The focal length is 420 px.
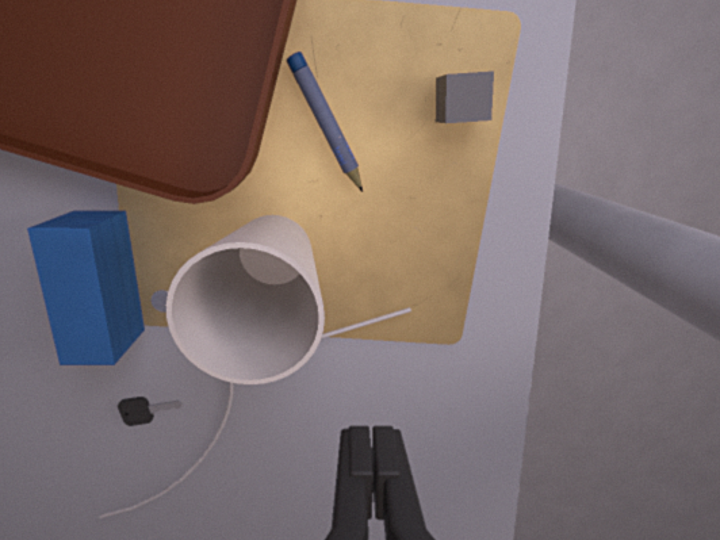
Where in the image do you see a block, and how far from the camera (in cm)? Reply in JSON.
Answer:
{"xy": [464, 98], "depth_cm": 27.2}

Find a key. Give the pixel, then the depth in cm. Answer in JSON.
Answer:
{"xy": [142, 410], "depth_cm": 37.7}

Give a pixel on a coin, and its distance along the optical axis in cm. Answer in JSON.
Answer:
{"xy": [160, 301], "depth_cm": 34.0}

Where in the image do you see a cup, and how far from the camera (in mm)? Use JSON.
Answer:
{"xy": [249, 303], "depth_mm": 306}

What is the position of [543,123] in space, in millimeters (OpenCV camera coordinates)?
(133, -107, 312)

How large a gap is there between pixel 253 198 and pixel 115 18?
14.7cm

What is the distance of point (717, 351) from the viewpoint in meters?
1.27

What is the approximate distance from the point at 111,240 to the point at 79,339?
0.07 m

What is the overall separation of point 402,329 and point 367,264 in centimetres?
6.7

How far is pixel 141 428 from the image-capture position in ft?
1.27

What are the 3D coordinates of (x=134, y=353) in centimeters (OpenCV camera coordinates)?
(-19.7, 7.3, 36.0)

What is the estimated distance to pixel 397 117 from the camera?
0.30m

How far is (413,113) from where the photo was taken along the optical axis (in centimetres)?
30.2

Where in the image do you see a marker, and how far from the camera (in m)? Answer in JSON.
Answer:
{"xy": [324, 117], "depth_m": 0.287}

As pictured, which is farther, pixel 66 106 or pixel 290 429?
pixel 290 429

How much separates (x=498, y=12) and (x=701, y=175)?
1099 millimetres

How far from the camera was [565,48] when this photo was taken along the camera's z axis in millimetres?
295

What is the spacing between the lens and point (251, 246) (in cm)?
21.3

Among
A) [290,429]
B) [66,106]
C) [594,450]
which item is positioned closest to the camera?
[66,106]

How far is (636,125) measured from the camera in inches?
40.59

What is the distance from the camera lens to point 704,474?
144.0cm
